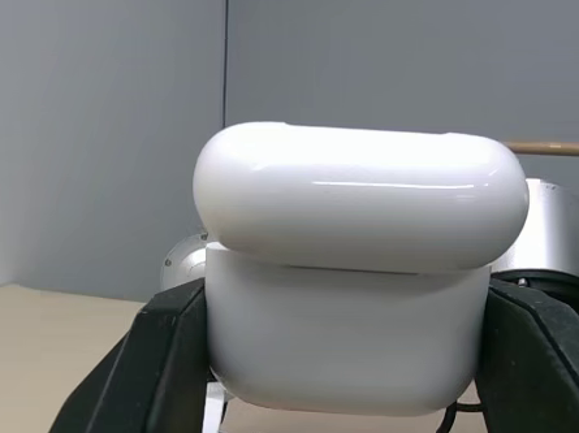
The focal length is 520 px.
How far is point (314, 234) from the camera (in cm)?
7.5
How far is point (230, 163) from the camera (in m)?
0.07
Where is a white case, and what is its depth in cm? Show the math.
Location: (349, 293)
Edge pixels: (346, 414), (364, 130)
Apparent size = sqrt((364 - 346)**2 + (414 - 130)**2) = 285 px
Real size ~ 4.9 cm
Distance = focal length * real size / apparent size = 520 * 4.9 / 285 = 8.9 cm
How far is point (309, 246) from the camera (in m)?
0.08
